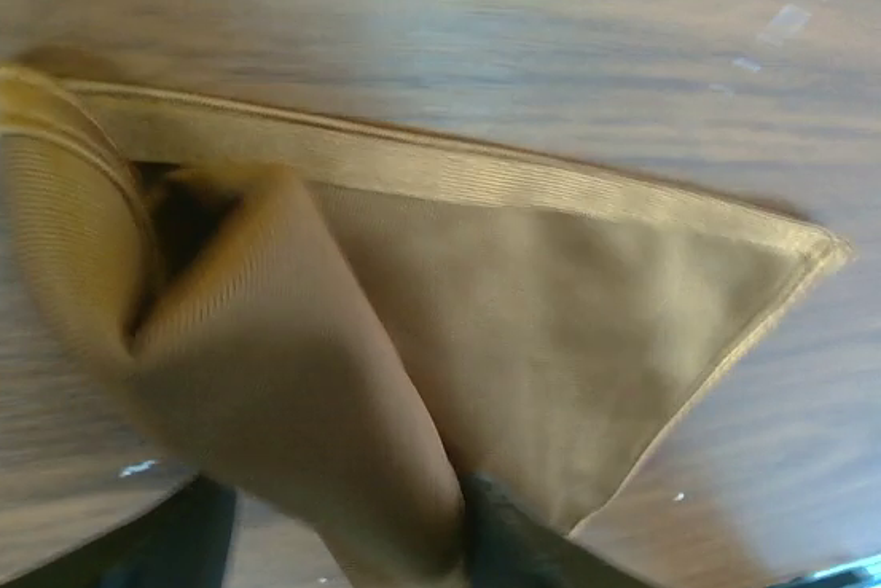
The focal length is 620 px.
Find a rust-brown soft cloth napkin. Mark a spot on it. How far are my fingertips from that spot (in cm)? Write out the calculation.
Where the fingertips would meet: at (347, 480), depth ≈ 14.8 cm
Rust-brown soft cloth napkin: at (344, 313), depth ≈ 10.6 cm
Ahead = object depth - fingertip depth = 10.6 - 14.8 = -4.2 cm
Right of the fingertips ≈ 0.2 cm
Down from the fingertips ≈ -3.5 cm
Total distance = √(ahead² + right² + down²) = √((-4.2)² + 0.2² + (-3.5)²) = 5.5 cm
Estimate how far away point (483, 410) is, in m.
0.16
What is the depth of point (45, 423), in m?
0.12
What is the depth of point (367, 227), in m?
0.11
